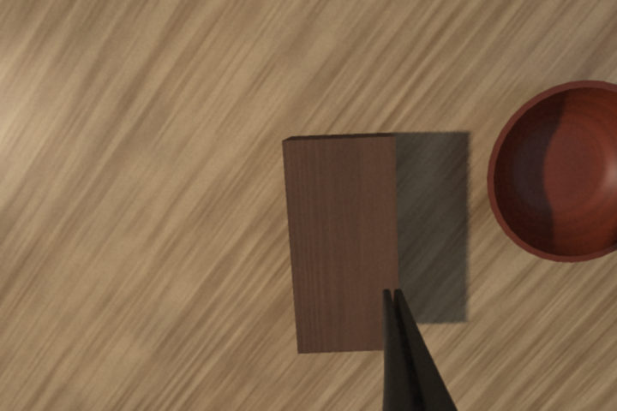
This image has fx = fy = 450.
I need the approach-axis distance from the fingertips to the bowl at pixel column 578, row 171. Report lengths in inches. The along-axis distance from the fingertips to the bowl at pixel column 578, row 171 works out to 3.9 inches.
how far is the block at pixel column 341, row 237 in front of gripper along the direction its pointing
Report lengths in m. Only counting the approach direction, the block at pixel column 341, row 237 is forward of the fingertip plane by 0.073 meters.
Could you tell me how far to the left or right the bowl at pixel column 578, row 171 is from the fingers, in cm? The side offset from the fingertips to the bowl at pixel column 578, row 171 works out to 10.0 centimeters to the right.
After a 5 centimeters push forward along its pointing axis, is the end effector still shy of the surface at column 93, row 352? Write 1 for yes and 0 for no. 1
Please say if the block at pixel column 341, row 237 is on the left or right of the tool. Compared with the jaws, the block at pixel column 341, row 237 is off to the left.
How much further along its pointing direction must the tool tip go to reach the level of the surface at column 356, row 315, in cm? The axial distance from the jaws to the surface at column 356, row 315 is 7.3 centimeters.
